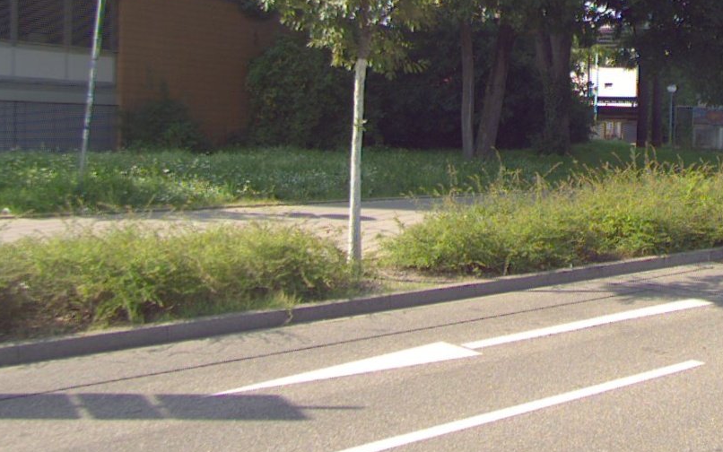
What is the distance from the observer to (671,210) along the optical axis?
10741 millimetres

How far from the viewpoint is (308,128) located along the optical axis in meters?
28.3

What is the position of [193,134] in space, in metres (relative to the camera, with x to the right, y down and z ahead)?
(-4.42, -2.41, 25.02)

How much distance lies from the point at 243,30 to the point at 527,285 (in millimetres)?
21537

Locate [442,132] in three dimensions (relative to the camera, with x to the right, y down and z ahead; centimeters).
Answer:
(306, -336, 3321)

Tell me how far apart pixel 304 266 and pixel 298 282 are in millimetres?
178

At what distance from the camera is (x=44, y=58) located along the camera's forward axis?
2395cm

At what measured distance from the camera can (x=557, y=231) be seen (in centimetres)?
978

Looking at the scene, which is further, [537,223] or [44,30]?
[44,30]

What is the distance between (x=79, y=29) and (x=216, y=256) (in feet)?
60.8

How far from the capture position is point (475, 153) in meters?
21.9

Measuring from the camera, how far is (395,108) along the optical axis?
102 feet

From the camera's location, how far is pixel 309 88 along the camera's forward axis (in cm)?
2797

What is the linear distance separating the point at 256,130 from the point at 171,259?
21.8 meters

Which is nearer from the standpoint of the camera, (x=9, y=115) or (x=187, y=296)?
(x=187, y=296)

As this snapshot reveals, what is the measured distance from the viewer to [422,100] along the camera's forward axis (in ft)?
105

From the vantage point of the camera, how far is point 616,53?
99.3 feet

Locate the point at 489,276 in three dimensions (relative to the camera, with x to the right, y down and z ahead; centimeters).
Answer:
(128, 49, 886)

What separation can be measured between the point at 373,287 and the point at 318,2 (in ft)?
9.07

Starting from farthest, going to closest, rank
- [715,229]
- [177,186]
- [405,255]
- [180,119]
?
[180,119], [177,186], [715,229], [405,255]

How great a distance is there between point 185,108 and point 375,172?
10427mm

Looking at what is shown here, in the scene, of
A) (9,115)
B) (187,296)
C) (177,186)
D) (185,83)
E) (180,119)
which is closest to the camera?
(187,296)
